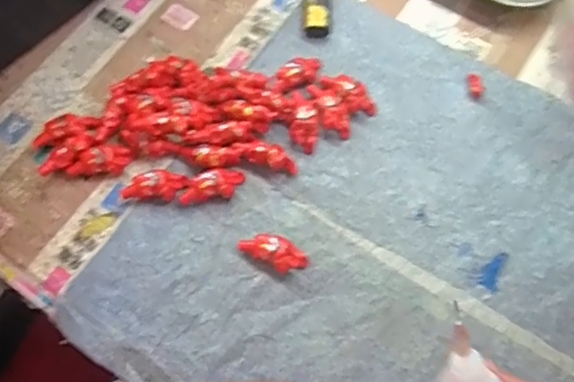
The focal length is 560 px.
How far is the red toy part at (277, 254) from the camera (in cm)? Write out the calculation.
Edge pixels: (248, 239), (305, 269)
Physical span ≈ 3.9 cm
Span in pixels = √((305 − 248)² + (269 − 239)²) = 64 px
Distance = focal length × physical span ÷ span in pixels = 560 × 3.9 ÷ 64 = 34.1 cm
